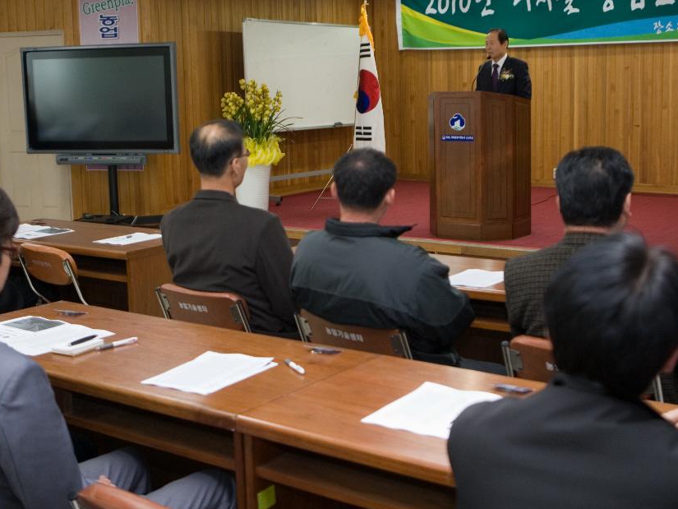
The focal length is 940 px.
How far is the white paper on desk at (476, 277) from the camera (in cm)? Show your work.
Endpoints: (449, 279), (503, 279)
Actual span ≈ 21.3 cm
Span in the image = 503 − 449 = 54 px
Depth = focal length × actual span / span in the image = 940 × 21.3 / 54 = 370.8 cm
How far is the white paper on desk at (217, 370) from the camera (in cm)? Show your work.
Endpoints: (141, 382), (277, 365)
Actual span ≈ 35.0 cm
Span in the image = √((277 − 141)² + (382 − 365)²) = 137 px
Depth = focal length × actual span / span in the image = 940 × 35.0 / 137 = 240.1 cm
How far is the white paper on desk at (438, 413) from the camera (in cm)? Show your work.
Endpoints: (361, 421), (499, 396)
Actual span ≈ 30.8 cm
Span in the image = √((499 − 361)² + (421 − 396)²) = 140 px
Depth = focal length × actual span / span in the image = 940 × 30.8 / 140 = 206.8 cm
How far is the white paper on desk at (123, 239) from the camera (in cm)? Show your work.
Endpoints: (102, 244), (160, 233)
Actual span ≈ 31.3 cm
Span in the image = √((160 − 102)² + (244 − 233)²) = 59 px
Depth = focal length × actual span / span in the image = 940 × 31.3 / 59 = 498.7 cm
